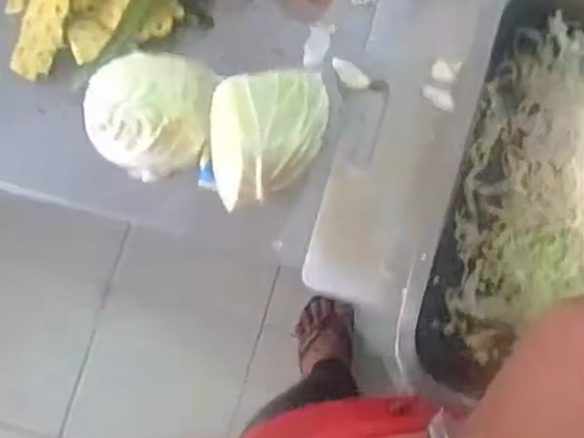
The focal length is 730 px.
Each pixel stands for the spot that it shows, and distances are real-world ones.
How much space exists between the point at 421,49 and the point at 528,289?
0.726 feet

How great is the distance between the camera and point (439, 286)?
1.894ft

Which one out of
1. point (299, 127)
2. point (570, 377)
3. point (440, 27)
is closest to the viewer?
point (570, 377)

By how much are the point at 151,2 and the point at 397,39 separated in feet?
0.649

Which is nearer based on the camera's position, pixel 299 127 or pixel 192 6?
pixel 299 127

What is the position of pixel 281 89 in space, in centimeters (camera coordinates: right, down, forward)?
(-0.4, -9.2, 52.2)

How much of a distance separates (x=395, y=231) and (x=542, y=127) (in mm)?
148

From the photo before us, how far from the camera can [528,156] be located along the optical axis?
56.2cm

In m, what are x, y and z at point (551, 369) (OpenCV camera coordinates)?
(0.113, 0.065, 0.303)

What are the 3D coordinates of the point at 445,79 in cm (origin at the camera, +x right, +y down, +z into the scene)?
(12.8, -11.6, 58.5)

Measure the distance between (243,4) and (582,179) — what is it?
1.014ft

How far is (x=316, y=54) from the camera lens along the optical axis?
60.1 centimetres

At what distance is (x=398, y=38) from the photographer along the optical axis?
60.6 centimetres

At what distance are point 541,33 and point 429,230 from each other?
0.196m

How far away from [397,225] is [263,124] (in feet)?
0.488

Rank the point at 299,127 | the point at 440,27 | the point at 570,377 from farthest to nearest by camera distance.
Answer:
the point at 440,27 > the point at 299,127 > the point at 570,377

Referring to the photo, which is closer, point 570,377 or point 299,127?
point 570,377

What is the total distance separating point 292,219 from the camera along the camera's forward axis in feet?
1.989

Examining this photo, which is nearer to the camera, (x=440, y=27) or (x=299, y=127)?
(x=299, y=127)

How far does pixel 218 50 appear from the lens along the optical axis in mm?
630

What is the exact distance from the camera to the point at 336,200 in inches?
23.70

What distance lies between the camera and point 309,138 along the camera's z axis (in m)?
0.552

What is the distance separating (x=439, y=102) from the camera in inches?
22.62
